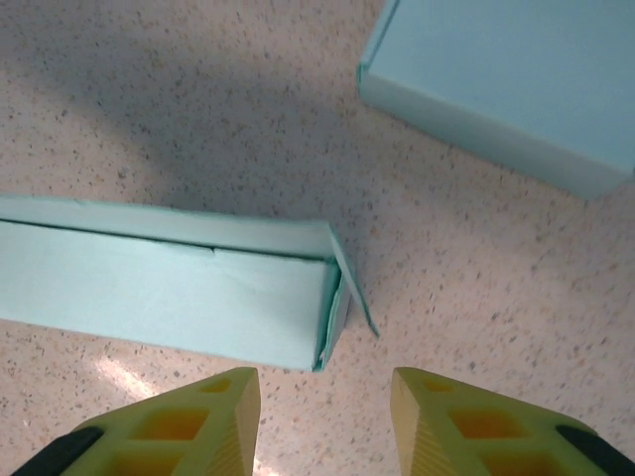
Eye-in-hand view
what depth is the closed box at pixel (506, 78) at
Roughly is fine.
20 centimetres
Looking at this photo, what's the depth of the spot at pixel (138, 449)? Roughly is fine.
6 centimetres
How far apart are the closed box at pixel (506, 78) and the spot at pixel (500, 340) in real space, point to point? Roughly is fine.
14 centimetres
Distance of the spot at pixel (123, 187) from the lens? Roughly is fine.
26 centimetres
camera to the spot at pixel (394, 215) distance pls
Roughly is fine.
24 centimetres
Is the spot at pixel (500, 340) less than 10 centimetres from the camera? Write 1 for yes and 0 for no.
0
